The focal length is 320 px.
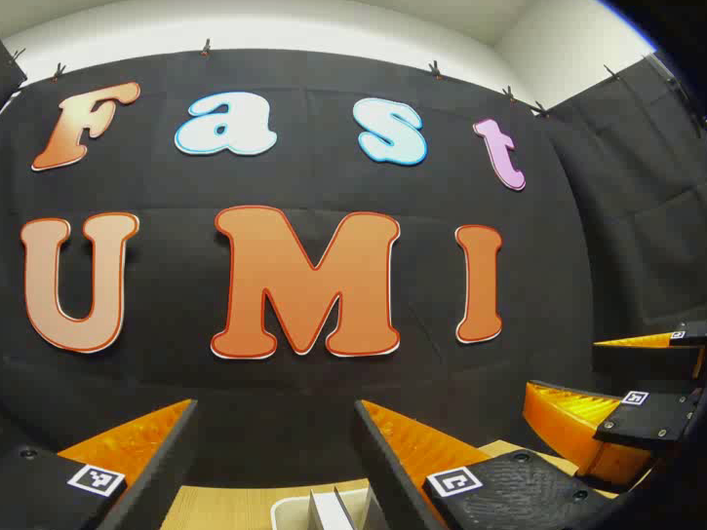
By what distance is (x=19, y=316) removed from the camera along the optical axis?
0.377 metres

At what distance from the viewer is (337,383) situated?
23.64 inches

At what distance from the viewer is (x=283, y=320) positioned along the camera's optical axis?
1.852 ft

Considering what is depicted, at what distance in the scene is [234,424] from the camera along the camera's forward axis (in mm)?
529

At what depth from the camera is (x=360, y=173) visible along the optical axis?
0.645m

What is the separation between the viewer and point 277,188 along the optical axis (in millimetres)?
592

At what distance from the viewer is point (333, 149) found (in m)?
0.635

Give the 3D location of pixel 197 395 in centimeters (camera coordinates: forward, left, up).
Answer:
(50.9, 29.2, -29.7)

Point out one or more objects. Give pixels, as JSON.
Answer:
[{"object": "table", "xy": [217, 527]}]

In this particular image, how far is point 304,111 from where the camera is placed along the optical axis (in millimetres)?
628

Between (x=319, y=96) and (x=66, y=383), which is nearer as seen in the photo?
(x=66, y=383)

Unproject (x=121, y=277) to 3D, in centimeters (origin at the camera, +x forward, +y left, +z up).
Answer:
(47.0, 43.3, -2.7)

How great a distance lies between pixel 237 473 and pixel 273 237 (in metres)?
0.609

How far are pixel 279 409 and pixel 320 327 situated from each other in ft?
0.700

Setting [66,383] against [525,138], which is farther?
[525,138]

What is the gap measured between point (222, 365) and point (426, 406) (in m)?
0.471

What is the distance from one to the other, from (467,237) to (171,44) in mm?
986
